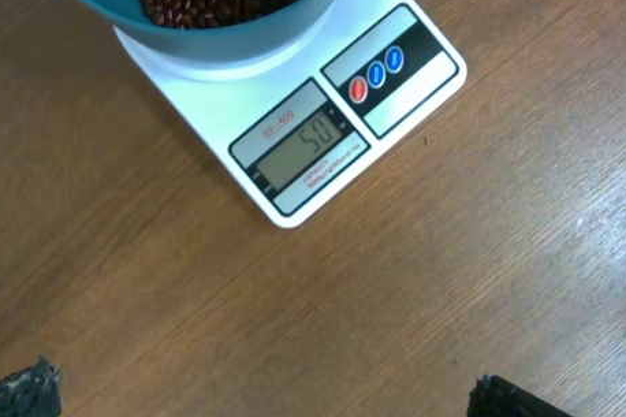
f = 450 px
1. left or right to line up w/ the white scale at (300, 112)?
The answer is right.
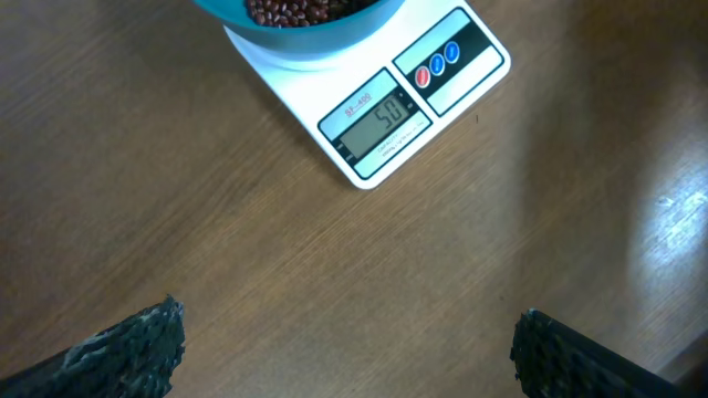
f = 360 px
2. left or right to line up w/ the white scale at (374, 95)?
The answer is right.
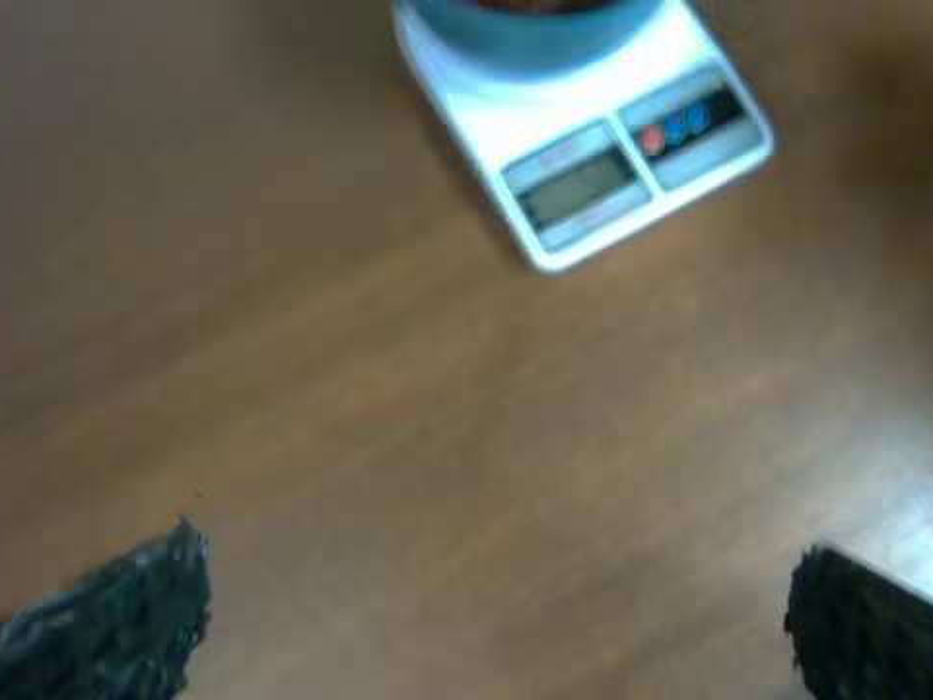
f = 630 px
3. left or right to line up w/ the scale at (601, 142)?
The answer is right.
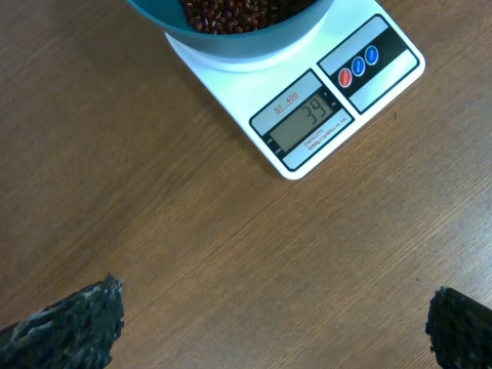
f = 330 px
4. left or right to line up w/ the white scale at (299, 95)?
The answer is right.
